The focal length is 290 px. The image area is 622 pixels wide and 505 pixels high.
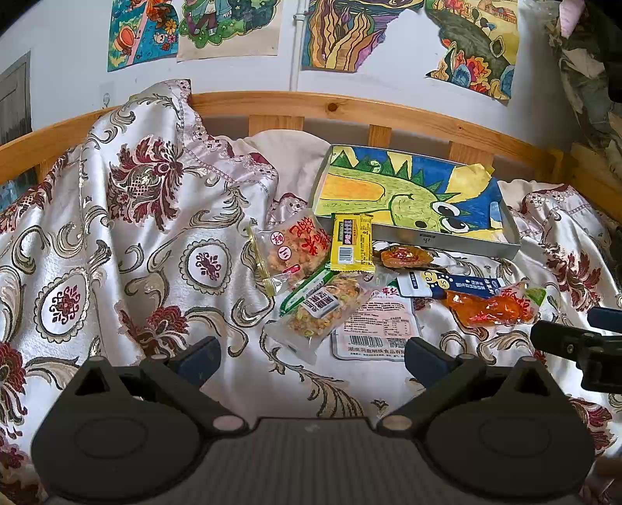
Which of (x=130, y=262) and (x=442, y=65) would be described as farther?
(x=442, y=65)

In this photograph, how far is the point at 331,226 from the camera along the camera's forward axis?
0.415m

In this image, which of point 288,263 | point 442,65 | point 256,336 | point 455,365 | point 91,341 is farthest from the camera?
point 442,65

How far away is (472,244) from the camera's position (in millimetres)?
385

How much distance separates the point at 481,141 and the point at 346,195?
35.6 cm

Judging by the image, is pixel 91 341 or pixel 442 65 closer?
pixel 91 341

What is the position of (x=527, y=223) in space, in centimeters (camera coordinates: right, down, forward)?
(41.4, -9.0, 43.7)

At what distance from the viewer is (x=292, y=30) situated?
47.2 cm

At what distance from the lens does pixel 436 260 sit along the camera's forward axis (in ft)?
1.283

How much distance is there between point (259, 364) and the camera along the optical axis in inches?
9.03

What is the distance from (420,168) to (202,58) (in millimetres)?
568

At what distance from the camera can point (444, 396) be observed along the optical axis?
68 millimetres

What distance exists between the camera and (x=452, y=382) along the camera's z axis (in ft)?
0.244

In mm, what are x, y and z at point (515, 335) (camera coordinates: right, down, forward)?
(203, 66, 231)

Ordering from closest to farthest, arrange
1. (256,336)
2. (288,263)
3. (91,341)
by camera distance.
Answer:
(91,341) → (256,336) → (288,263)

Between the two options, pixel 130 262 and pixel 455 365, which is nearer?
pixel 455 365

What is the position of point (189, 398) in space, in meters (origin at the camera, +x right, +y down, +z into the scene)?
(-0.033, 0.035, 0.067)

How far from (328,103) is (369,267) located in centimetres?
38.9

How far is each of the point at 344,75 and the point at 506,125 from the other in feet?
1.401

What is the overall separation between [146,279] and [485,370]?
0.299m

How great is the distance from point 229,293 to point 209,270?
0.033 metres

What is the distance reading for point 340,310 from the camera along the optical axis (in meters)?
0.274

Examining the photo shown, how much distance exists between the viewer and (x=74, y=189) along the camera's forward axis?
0.268m
